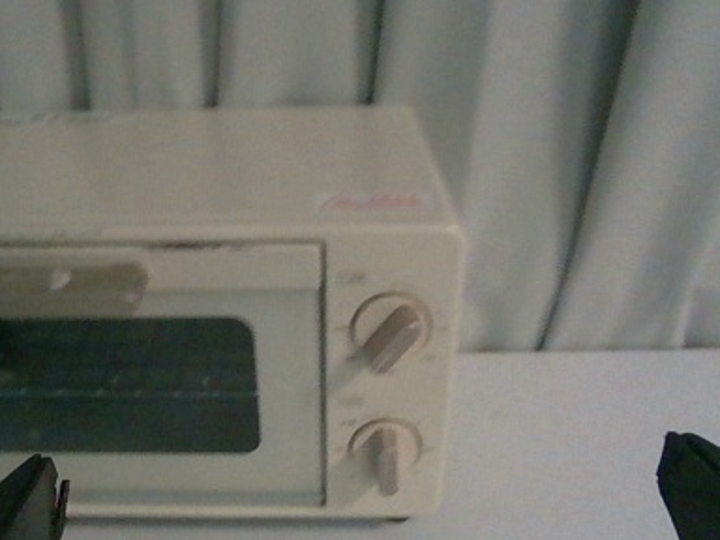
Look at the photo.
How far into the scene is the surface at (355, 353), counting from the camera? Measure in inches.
14.2 in.
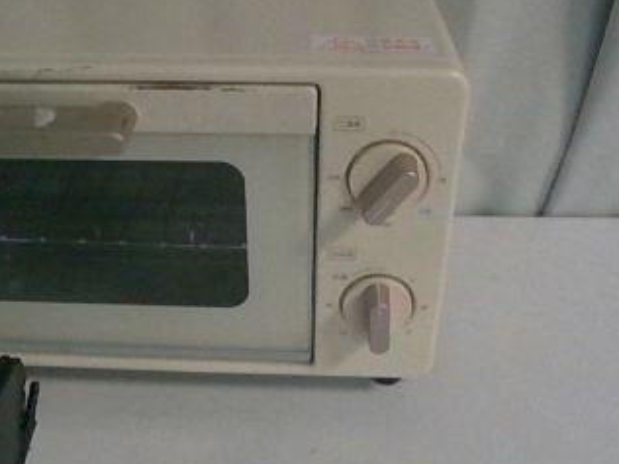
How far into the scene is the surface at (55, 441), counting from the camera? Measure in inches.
16.5 in.
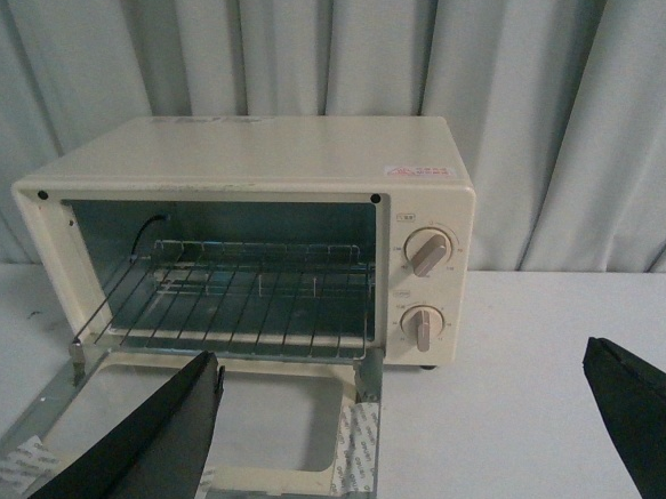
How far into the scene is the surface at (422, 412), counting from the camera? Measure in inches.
15.9 in.
